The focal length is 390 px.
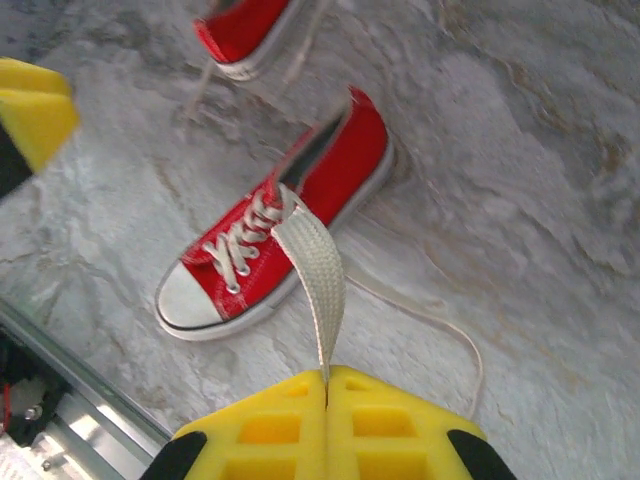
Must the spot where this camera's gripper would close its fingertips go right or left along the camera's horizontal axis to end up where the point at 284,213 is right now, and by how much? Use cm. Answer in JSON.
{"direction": "left", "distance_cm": 2.9}

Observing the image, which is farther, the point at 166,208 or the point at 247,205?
the point at 166,208

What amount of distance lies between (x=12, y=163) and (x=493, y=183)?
1.004 ft

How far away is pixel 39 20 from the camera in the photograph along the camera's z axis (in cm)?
59.8

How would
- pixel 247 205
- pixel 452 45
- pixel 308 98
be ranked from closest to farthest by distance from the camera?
pixel 247 205 → pixel 452 45 → pixel 308 98

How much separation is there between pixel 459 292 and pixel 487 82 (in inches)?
7.17

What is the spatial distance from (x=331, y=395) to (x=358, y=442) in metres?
0.02

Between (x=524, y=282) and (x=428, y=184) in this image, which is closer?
(x=524, y=282)

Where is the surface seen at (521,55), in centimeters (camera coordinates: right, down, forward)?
(17.0, -15.7, 32.8)

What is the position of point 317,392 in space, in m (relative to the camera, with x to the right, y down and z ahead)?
(-0.001, 0.030, 0.078)

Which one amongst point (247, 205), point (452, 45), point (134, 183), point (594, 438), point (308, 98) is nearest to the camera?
point (594, 438)

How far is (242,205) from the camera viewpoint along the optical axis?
324 mm

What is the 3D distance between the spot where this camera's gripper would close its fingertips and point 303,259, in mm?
31

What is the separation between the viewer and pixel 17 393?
0.39 m

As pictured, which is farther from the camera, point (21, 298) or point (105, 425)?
point (21, 298)

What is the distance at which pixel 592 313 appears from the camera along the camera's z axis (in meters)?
0.26

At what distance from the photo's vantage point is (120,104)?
1.558ft

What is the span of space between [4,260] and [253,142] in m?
0.34

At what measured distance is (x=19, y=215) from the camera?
1.573 ft

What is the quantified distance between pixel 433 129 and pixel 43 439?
469 millimetres

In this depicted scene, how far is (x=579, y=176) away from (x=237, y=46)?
1.063ft

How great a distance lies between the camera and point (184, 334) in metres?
0.32

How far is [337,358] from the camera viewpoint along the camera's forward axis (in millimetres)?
309

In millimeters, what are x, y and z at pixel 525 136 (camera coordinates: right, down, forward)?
(162, -83, 308)

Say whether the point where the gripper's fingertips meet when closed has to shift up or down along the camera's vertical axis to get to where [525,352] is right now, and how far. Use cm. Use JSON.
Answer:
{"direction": "down", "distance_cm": 4.2}

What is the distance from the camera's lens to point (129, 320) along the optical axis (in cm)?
38.3

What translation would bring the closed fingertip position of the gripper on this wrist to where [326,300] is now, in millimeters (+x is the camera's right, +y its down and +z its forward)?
(0, -21, 1)
